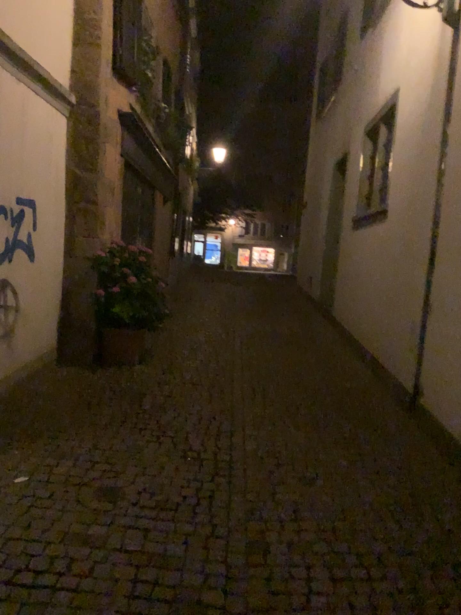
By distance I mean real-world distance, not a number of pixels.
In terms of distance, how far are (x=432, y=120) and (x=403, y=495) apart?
3.21 meters

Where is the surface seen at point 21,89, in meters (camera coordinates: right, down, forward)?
(-1.60, -1.63, 3.93)

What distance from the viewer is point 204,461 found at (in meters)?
3.51

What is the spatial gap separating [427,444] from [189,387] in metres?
2.21

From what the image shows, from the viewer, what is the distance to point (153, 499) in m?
2.94

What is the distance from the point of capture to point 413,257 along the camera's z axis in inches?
185

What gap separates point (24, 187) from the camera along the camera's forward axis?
165 inches

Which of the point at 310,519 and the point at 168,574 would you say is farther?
the point at 310,519

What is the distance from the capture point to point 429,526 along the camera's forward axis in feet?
9.24

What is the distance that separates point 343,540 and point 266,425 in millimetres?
1597

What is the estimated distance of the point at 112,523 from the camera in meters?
2.67

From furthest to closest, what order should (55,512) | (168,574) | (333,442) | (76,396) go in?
(76,396) > (333,442) > (55,512) > (168,574)

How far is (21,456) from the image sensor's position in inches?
129

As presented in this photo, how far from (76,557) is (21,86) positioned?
3353 millimetres

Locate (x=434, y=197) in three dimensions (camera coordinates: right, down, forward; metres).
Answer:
(1.72, -0.87, 4.27)

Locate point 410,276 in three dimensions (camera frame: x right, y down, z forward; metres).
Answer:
(1.67, -0.23, 4.70)

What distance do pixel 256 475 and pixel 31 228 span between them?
2776 millimetres

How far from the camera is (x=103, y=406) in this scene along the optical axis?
426cm

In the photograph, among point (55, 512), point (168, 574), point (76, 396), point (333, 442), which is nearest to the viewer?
point (168, 574)

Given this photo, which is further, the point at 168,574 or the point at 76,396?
the point at 76,396

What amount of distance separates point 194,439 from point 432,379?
1.96 m

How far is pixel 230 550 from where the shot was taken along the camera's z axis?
255cm
